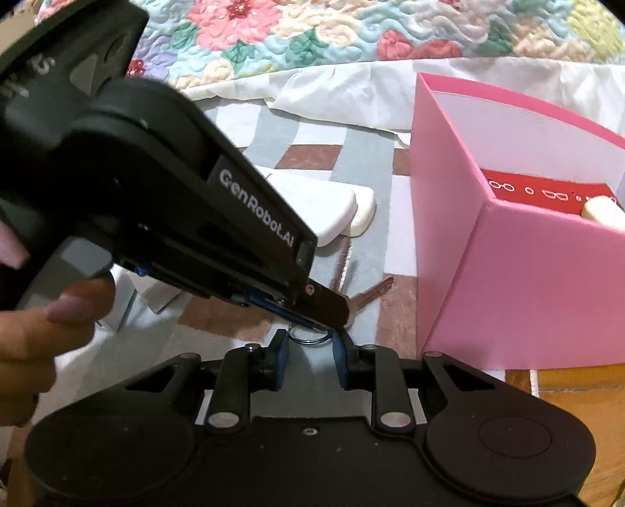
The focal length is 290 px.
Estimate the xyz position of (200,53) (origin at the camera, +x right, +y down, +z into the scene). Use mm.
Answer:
(-165, -330, 331)

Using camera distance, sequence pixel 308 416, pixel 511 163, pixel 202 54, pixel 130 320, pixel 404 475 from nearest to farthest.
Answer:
1. pixel 404 475
2. pixel 308 416
3. pixel 130 320
4. pixel 511 163
5. pixel 202 54

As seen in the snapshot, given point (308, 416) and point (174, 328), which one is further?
point (174, 328)

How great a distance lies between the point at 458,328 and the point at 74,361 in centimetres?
26.8

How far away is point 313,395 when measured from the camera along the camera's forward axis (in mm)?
147

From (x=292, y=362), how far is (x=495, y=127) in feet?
0.87

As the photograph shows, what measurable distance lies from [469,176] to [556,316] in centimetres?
7.4

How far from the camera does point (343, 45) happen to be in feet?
0.95

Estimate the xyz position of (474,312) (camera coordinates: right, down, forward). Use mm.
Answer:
(65, 17, 100)

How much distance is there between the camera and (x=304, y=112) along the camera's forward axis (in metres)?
0.36

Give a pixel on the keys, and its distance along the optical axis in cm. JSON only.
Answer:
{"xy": [372, 296], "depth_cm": 18.6}

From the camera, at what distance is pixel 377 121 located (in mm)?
332

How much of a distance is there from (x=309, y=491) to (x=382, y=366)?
2.00 inches

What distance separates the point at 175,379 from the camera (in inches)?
2.79

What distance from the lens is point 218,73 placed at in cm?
34.5

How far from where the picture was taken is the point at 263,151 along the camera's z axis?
0.36 m

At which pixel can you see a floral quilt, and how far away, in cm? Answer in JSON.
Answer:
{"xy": [351, 31], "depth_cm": 27.2}

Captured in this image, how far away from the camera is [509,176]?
228 millimetres

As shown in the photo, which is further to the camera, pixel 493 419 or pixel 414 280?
pixel 414 280

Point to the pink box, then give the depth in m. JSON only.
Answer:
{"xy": [519, 280], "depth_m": 0.081}
